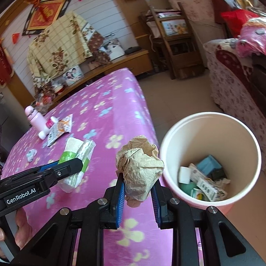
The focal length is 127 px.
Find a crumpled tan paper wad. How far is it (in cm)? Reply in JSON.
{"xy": [139, 167], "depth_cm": 9.4}
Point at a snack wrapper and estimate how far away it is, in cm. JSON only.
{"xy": [60, 131], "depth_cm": 39.5}
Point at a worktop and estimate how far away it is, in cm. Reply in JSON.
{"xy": [101, 114], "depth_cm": 37.1}
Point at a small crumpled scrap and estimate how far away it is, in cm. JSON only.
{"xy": [31, 153], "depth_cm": 40.2}
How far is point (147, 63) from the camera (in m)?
1.233
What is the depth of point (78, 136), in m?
0.347
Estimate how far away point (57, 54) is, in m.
1.050
